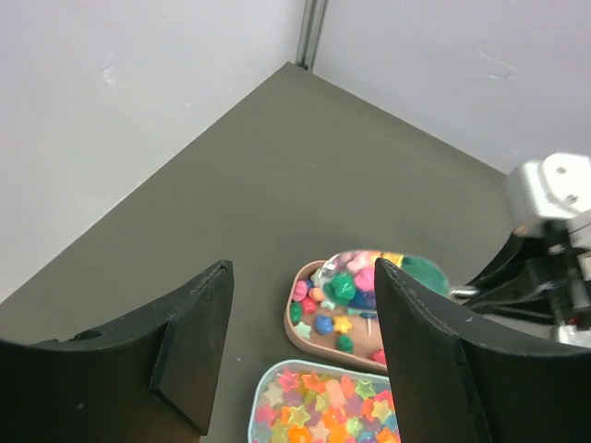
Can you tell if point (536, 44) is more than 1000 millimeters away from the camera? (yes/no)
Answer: No
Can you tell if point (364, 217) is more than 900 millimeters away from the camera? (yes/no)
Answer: No
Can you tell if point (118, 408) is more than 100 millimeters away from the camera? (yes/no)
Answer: No
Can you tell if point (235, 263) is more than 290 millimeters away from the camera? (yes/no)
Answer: Yes
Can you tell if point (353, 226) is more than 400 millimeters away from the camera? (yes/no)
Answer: Yes
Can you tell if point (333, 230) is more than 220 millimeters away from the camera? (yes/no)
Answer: Yes
